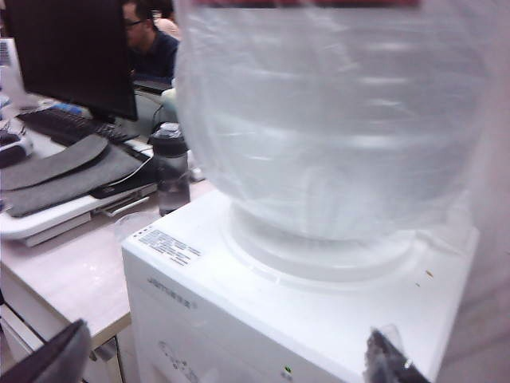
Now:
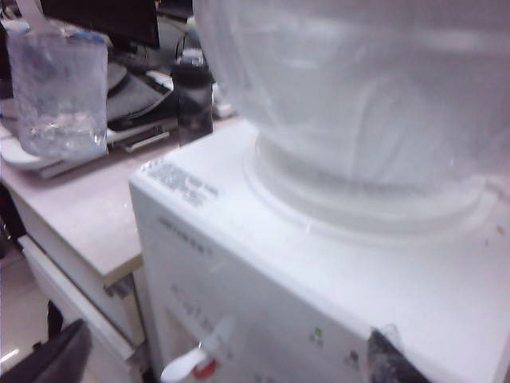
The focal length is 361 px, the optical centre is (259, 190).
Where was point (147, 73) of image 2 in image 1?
[126, 142]
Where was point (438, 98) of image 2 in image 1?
[358, 179]
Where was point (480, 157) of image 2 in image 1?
[399, 217]
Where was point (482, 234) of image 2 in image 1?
[416, 276]
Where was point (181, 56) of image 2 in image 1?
[159, 129]
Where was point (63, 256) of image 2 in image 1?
[45, 323]
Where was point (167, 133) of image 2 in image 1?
[147, 198]
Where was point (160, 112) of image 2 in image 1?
[140, 179]
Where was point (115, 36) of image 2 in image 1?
[95, 109]
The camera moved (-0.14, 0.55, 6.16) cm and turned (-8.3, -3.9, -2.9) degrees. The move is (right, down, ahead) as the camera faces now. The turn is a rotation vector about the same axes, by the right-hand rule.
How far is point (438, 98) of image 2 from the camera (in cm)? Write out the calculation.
Same point in image 1: (358, 179)
Lens distortion: small
Without the rotation = (358, 179) rotated by (8.3, 3.9, 2.9) degrees = (388, 131)
Parallax in x = 388 - 438 = -50 px
Pixels from centre = 388 - 259 = 129 px
Depth = (focal length * move right - pixels from centre * move ahead) / parallax = (361 * (-0.14) - 129 * 6.16) / (-50) = (-50.54 - 794.64) / (-50) = -845.18 / (-50) = 16.9 cm
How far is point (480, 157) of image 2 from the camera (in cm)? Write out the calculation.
Same point in image 1: (399, 217)
Lens distortion: small
Without the rotation = (399, 217) rotated by (8.3, 3.9, 2.9) degrees = (428, 173)
Parallax in x = 428 - 480 = -52 px
Pixels from centre = 428 - 259 = 169 px
Depth = (focal length * move right - pixels from centre * move ahead) / parallax = (361 * (-0.14) - 169 * 6.16) / (-52) = (-50.54 - 1041.04) / (-52) = -1091.58 / (-52) = 21.0 cm
